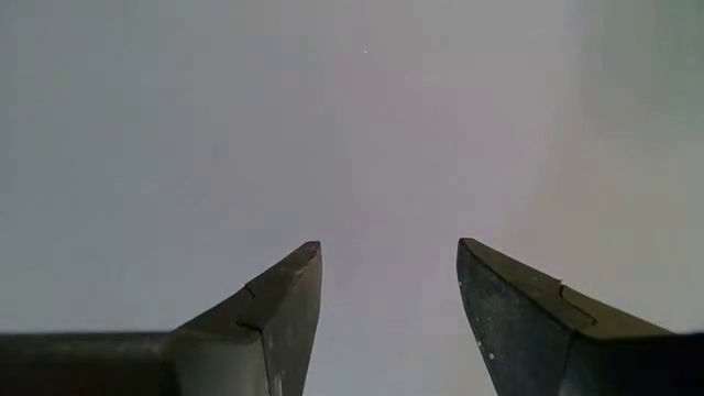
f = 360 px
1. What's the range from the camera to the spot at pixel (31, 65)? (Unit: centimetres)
20.0 centimetres
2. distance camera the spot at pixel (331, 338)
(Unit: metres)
0.207 metres
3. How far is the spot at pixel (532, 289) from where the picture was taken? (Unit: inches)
2.8 inches
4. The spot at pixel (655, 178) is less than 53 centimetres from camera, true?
yes
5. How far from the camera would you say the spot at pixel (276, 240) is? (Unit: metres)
0.206 metres
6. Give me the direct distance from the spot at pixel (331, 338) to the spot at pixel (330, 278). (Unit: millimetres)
34 millimetres
